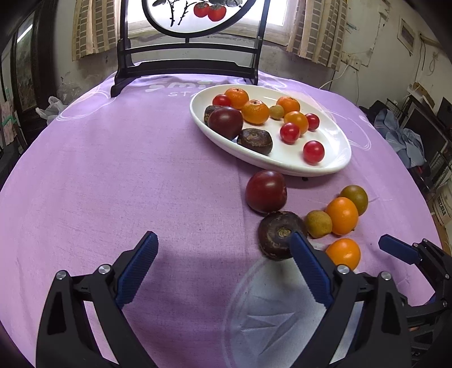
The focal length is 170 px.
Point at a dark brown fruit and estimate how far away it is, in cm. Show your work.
Pixel: (225, 120)
Edge pixels: (211, 113), (241, 129)
Apparent size = √((241 − 211)² + (129 − 113)²) = 34 px
Real size ≈ 3.9 cm
Depth = focal length × real size / apparent size = 170 × 3.9 / 34 = 19.5 cm
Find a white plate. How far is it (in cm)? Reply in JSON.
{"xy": [328, 133], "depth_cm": 26.2}
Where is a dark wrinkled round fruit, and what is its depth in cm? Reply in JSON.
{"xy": [275, 230], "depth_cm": 13.2}
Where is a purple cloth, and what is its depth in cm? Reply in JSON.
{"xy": [120, 168], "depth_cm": 17.4}
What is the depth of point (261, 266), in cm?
12.9
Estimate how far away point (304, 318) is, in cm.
9.9
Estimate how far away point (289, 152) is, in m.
0.22
